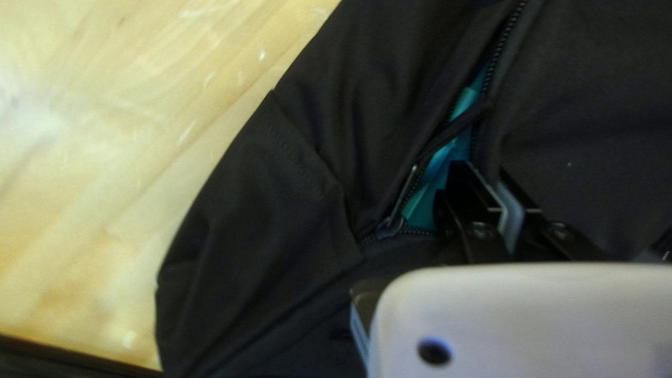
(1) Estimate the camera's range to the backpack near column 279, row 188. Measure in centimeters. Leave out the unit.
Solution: 20.6
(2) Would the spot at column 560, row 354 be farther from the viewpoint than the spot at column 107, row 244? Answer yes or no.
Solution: No
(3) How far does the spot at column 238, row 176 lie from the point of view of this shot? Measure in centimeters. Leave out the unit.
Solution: 21.1
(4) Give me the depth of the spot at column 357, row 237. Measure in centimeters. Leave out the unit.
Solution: 19.2
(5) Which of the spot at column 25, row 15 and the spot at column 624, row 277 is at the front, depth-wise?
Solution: spot at column 624, row 277
